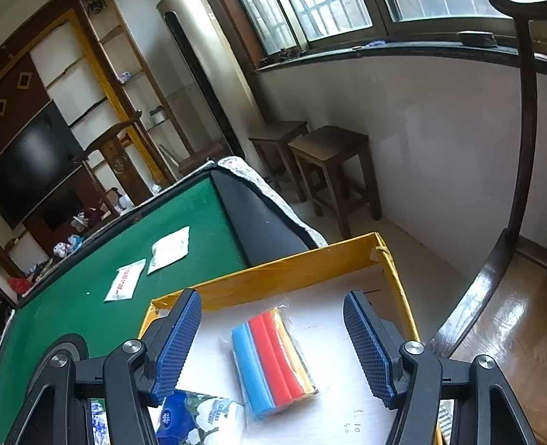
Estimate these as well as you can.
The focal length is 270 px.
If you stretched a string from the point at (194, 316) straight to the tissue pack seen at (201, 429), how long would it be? Somewhere around 0.115 m.
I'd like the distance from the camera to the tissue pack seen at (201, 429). It's about 0.144 m away.
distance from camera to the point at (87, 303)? About 0.408 m from the camera.
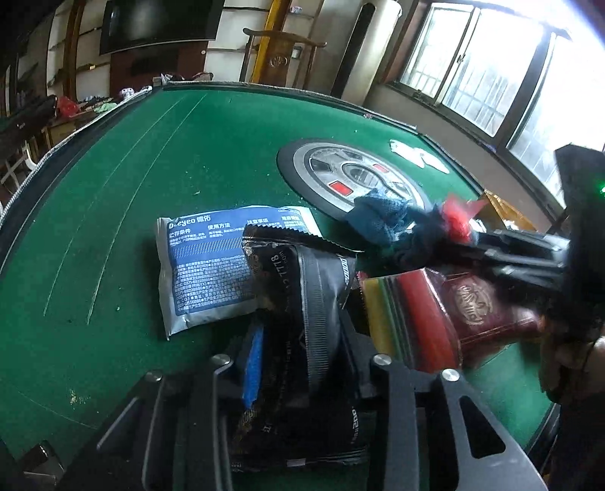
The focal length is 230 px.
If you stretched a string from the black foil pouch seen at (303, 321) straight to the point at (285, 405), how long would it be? Somewhere around 0.037 m.
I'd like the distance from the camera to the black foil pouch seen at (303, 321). It's about 0.092 m away.
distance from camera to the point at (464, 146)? About 1.066 m from the camera.
